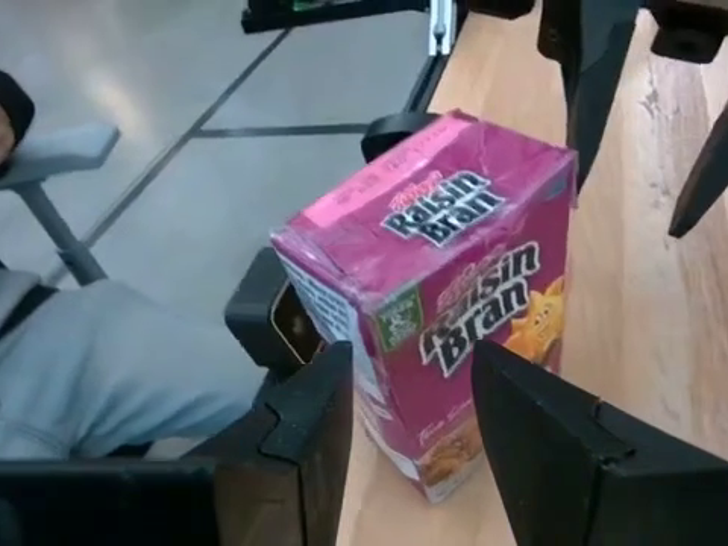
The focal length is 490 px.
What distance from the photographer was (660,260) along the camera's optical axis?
23.6cm

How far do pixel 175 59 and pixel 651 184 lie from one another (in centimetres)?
345.5

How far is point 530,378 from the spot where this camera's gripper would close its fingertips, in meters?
0.031

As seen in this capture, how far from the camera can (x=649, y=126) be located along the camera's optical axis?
302 mm

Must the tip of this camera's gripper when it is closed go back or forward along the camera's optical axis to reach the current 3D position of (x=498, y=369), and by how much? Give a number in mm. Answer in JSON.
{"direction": "back", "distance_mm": 20}

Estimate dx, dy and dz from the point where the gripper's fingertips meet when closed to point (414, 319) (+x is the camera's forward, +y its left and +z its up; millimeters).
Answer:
(12, -2, 8)

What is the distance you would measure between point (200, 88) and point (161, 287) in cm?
157.3

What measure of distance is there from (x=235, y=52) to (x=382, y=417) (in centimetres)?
323.5

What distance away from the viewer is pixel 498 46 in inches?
16.70

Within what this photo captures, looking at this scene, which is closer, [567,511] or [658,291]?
[567,511]

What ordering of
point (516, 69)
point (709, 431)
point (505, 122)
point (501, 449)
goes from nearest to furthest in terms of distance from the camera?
point (501, 449), point (709, 431), point (505, 122), point (516, 69)

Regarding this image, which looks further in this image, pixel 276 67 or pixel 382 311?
pixel 276 67

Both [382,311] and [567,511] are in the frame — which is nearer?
[567,511]

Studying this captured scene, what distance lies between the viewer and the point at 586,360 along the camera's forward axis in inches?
8.38

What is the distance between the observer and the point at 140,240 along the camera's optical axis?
185.4 cm

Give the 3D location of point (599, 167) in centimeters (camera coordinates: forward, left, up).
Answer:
(29.0, -13.9, 6.2)

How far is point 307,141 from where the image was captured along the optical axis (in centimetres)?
205.6

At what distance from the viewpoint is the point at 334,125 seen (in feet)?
6.832

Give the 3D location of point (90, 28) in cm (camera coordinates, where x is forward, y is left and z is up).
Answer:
(406.7, 228.1, 203.9)

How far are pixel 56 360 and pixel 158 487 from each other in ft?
2.132

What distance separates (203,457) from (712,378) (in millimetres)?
209

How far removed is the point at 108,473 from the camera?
0.035 metres

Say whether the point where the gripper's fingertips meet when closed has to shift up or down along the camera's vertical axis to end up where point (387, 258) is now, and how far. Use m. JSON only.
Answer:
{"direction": "up", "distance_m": 0.023}

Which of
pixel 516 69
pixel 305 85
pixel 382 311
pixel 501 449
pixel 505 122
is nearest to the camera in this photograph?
pixel 501 449

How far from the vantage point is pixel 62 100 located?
3140 millimetres

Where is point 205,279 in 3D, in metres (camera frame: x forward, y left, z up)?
(1.593, 0.514, -0.022)
